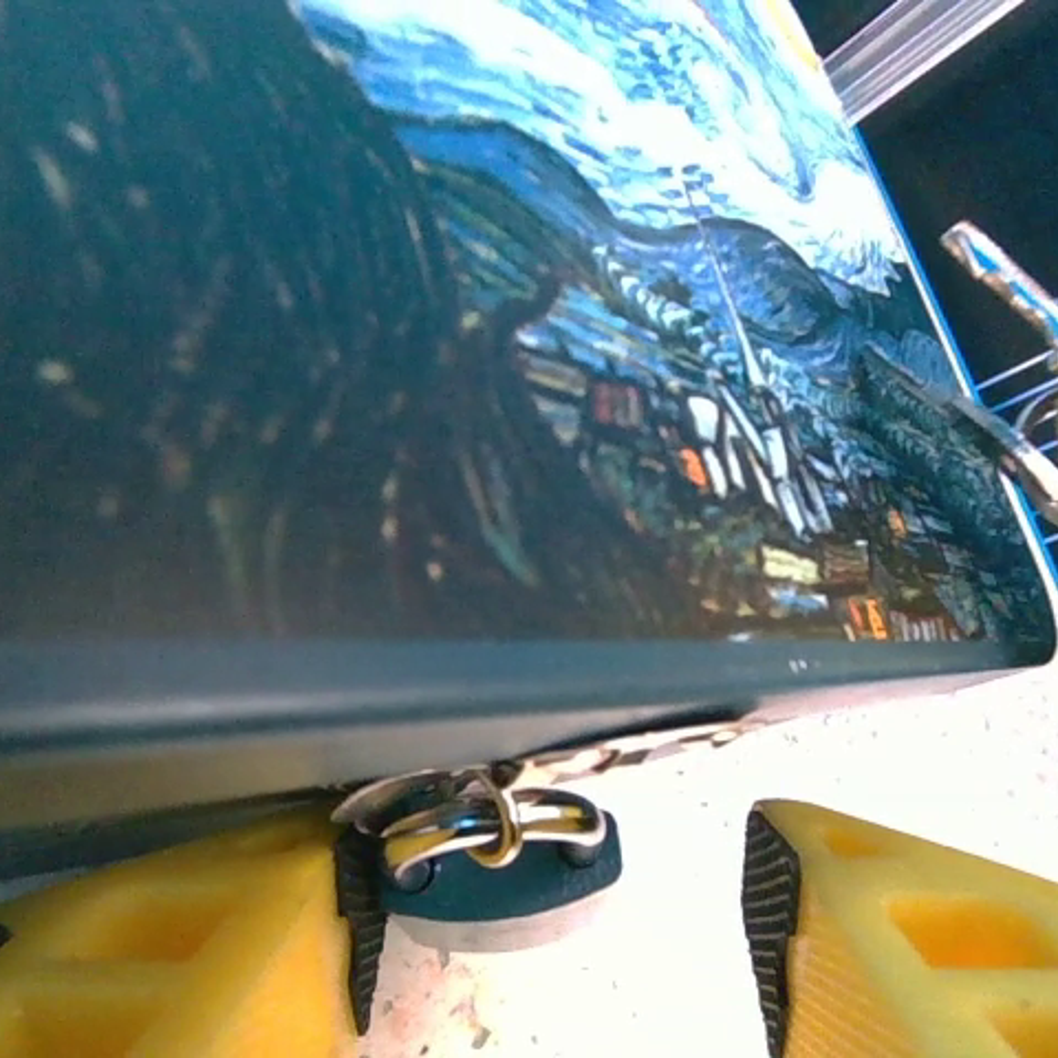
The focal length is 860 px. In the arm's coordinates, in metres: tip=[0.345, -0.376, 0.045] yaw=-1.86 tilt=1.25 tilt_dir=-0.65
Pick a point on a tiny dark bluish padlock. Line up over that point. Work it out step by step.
Tiny dark bluish padlock: pixel (499, 876)
Spot straight below the gripper: (562, 843)
Gap right in the image ≈ -0.010 m
Gap up in the image ≈ -0.006 m
Image right, in the arm's axes = (cos(yaw), sin(yaw)) = (cos(-1.86), sin(-1.86)) = (-0.285, -0.958)
Image up, in the arm's axes = (-sin(yaw), cos(yaw)) = (0.958, -0.285)
Move = gap right × image right + gap up × image up = -0.010 × (-0.285, -0.958) + (-0.006) × (0.958, -0.285) = (-0.003, 0.011) m
Target = tip + move = (0.345, -0.376) + (-0.003, 0.011) = (0.342, -0.365) m
Length of the move = √((-0.003)² + 0.011²) = 0.011 m
Lined up to begin with (within 0.02 m)? 0.011 < 0.02, so yes
